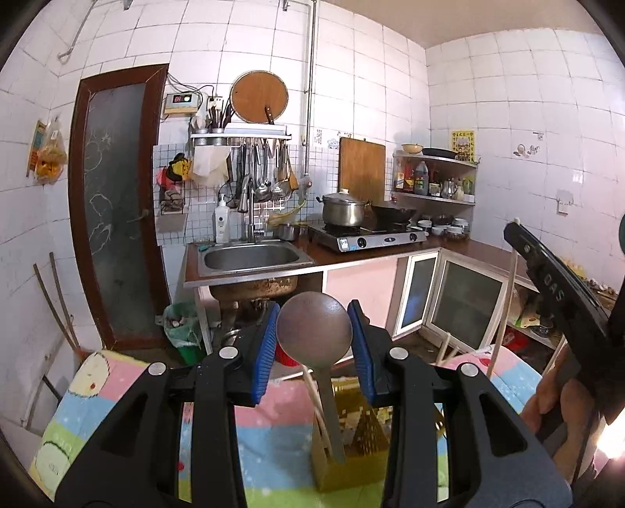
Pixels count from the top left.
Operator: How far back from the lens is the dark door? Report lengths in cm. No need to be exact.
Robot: 106 cm
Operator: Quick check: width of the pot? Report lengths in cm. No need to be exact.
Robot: 24 cm
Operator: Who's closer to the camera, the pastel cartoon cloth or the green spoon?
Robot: the green spoon
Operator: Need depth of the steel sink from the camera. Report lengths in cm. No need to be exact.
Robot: 115 cm
